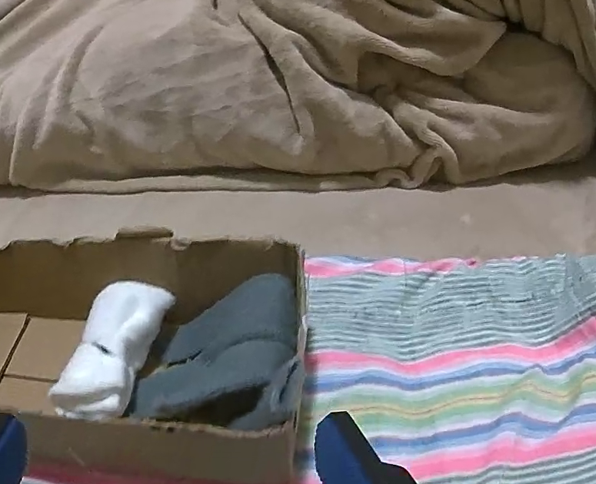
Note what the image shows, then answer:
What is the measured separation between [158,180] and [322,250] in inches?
7.74

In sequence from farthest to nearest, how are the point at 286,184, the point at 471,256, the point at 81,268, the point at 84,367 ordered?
the point at 286,184 → the point at 471,256 → the point at 81,268 → the point at 84,367

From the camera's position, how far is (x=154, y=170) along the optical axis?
0.484m

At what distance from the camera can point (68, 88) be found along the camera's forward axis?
44.2 centimetres

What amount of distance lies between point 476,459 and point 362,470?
158 millimetres

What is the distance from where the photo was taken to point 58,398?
227 millimetres

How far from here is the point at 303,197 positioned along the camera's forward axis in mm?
471

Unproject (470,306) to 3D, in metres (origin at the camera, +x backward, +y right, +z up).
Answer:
(-0.318, 0.124, -0.041)

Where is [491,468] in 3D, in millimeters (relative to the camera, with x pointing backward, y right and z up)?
(-208, 105, -107)

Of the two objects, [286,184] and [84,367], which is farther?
[286,184]

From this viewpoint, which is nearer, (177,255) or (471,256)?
(177,255)

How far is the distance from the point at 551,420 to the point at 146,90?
443mm

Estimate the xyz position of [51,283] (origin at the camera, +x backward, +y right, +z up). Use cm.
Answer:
(-28.8, -16.6, -2.7)

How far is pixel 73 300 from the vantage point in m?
0.295

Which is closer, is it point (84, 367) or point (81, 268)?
point (84, 367)

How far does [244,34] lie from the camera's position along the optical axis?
45.1 cm

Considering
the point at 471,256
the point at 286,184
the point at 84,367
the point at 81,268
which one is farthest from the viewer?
the point at 286,184

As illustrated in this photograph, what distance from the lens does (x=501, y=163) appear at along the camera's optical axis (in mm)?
486

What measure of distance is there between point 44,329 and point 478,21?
1.574ft

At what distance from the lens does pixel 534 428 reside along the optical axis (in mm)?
241

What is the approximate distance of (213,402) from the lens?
208 mm

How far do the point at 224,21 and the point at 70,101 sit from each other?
0.184 m

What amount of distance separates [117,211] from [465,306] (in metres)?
0.342
